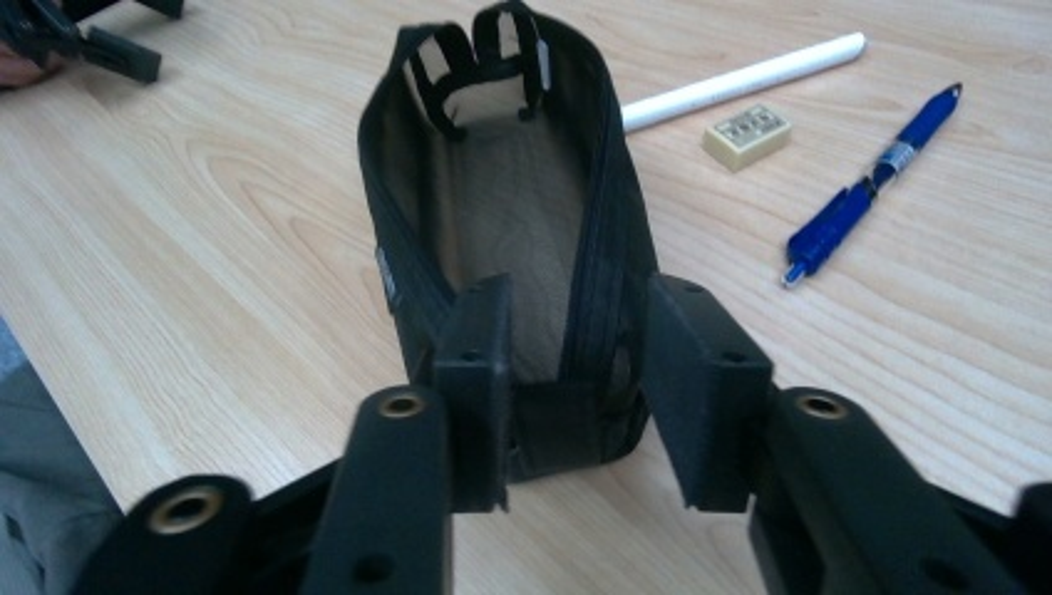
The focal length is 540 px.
Q: Depth of the small pale eraser from the viewer?
(A) 18 inches
(B) 10 inches
A: B
Q: The blue pen and the white pen-like stick: which one is nearer to the camera?
(A) the blue pen
(B) the white pen-like stick
A: A
